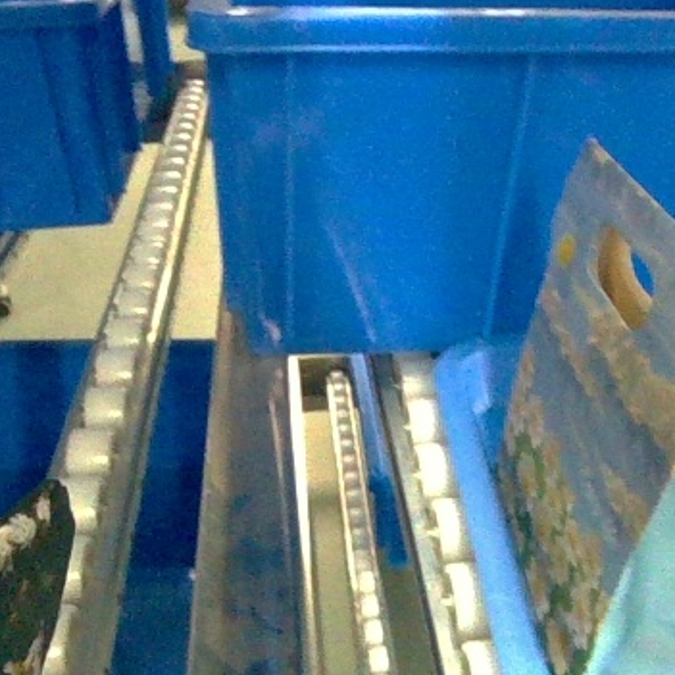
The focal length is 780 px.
How distant is the bag located at (622,449) from the gripper fingertips? Measure in inches. No need to be exact.
6 inches in a straight line.
How far ahead of the fingertips, in the direction they point, is the roller tracks located at (143,333)? Measure in inches. No need to be exact.
Approximately 13 inches.
is the roller tracks located at (143,333) left of the jaws
(Y/N)
Y
